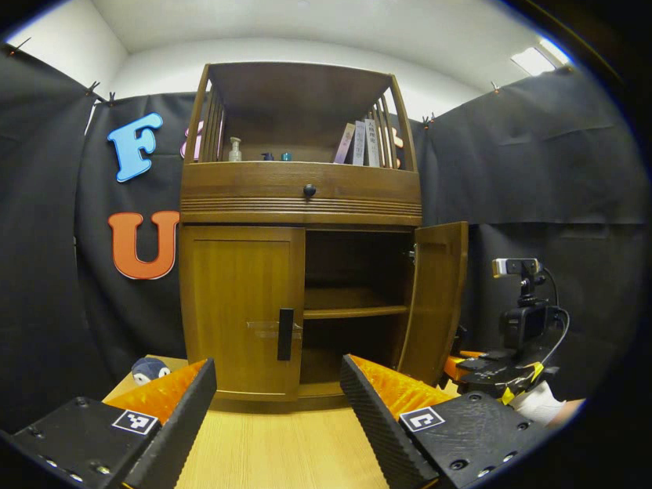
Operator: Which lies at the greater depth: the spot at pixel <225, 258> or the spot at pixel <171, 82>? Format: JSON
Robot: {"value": "spot at pixel <171, 82>"}
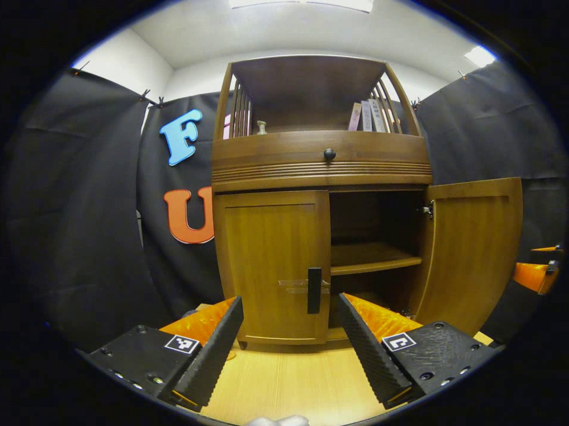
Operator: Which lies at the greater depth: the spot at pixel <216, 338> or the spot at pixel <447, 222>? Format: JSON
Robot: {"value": "spot at pixel <447, 222>"}
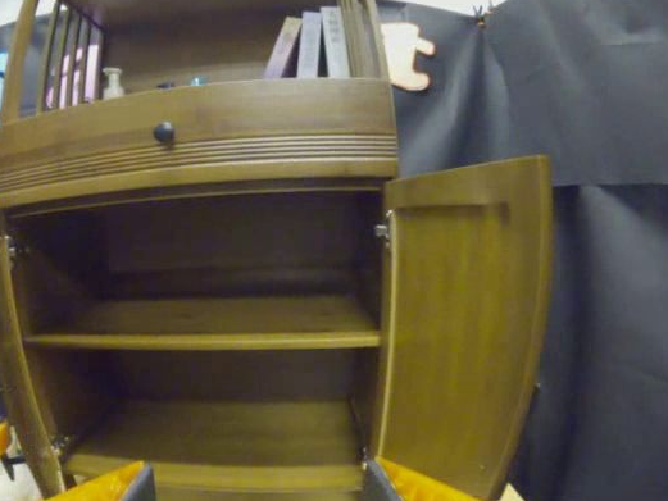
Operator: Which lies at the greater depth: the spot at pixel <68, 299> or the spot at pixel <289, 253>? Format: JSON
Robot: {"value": "spot at pixel <289, 253>"}
